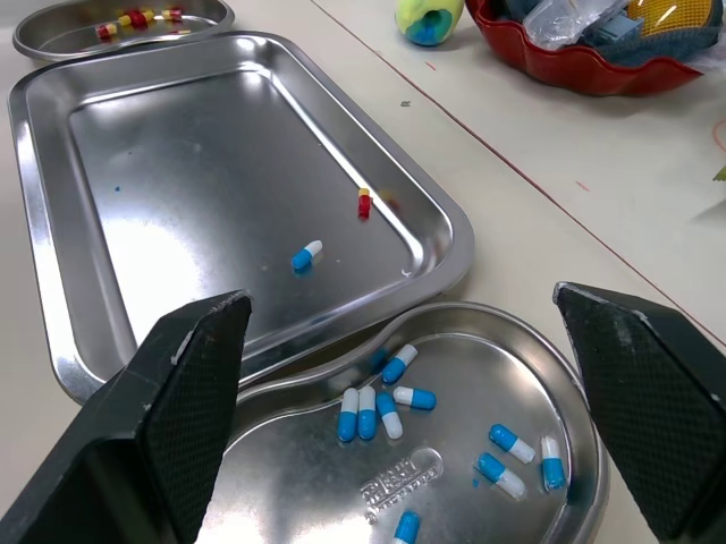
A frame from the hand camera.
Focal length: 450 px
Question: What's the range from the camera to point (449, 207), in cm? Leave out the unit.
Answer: 24.7

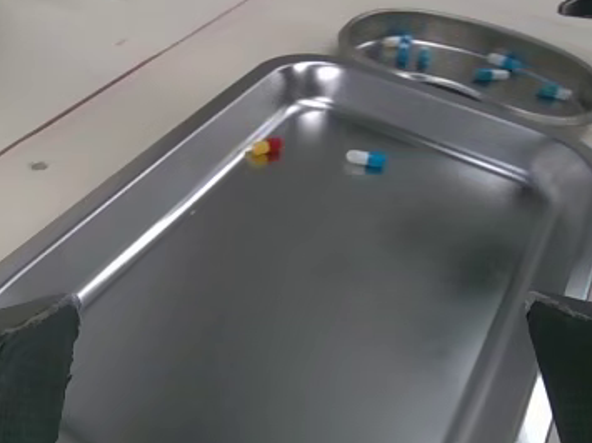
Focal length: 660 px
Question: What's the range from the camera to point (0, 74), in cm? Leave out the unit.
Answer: 40.5

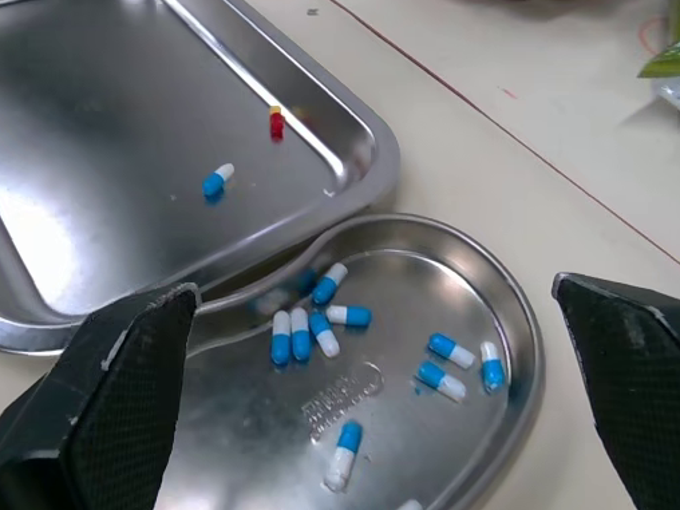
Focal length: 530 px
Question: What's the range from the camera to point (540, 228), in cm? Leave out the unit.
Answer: 26.5

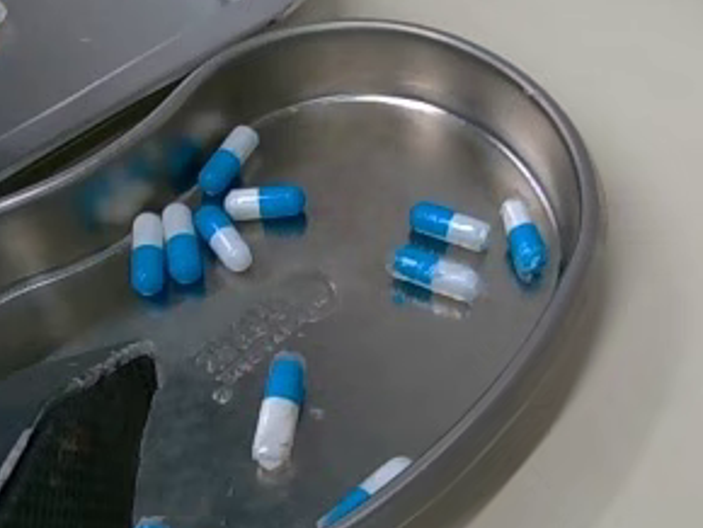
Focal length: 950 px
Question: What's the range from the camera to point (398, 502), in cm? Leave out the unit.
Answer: 15.9

